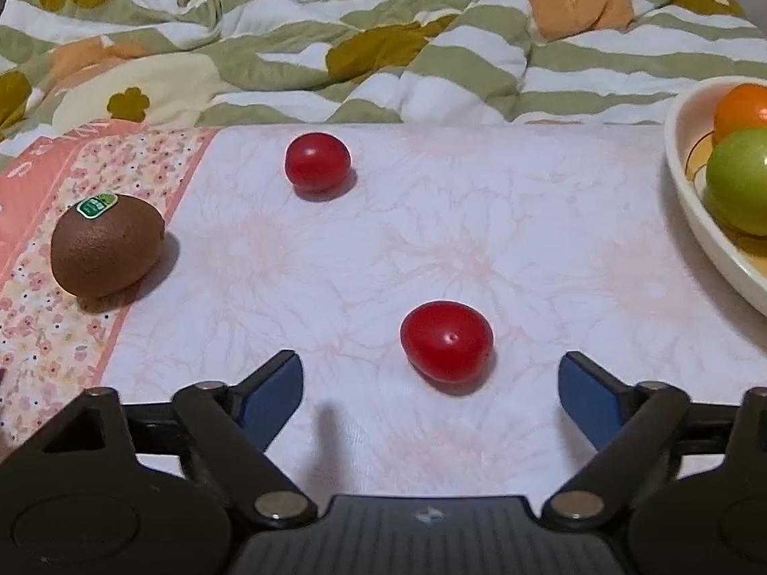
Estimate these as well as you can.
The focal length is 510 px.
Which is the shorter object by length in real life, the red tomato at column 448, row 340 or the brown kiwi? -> the red tomato
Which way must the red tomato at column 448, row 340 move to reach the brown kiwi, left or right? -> left
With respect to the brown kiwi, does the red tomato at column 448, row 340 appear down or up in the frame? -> down
